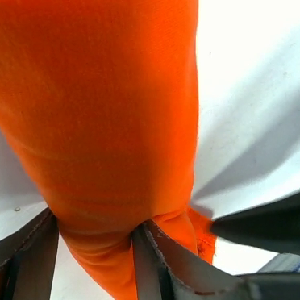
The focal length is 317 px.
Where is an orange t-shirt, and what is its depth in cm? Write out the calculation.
Pixel: (94, 103)
Endpoints: (17, 154), (195, 35)
Size in pixels = sqrt((195 - 17)^2 + (154 - 35)^2) = 214 px
Actual size: about 6.9 cm
Depth = focal length * actual size / size in pixels = 317 * 6.9 / 214 = 10.2 cm
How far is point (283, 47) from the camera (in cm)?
18.0
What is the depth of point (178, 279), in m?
0.068
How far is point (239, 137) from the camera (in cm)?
20.7
